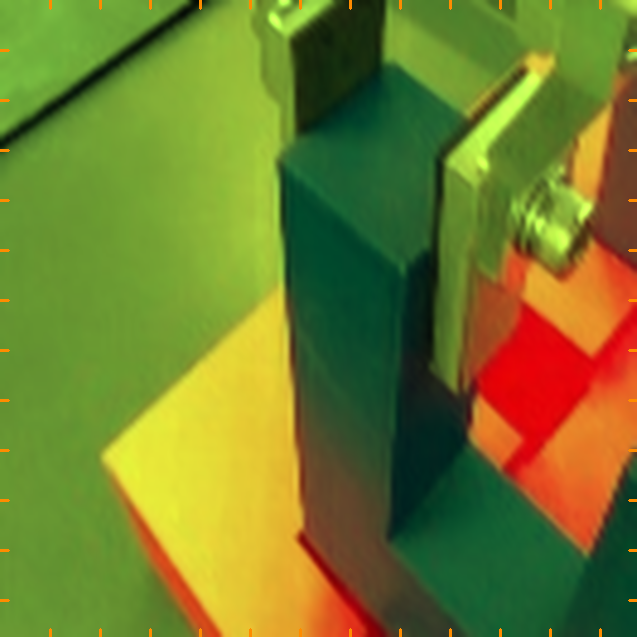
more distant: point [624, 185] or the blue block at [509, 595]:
point [624, 185]
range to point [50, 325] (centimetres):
35
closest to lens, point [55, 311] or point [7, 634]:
point [7, 634]
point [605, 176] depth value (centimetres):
25
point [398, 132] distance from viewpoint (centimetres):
14
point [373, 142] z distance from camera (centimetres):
14
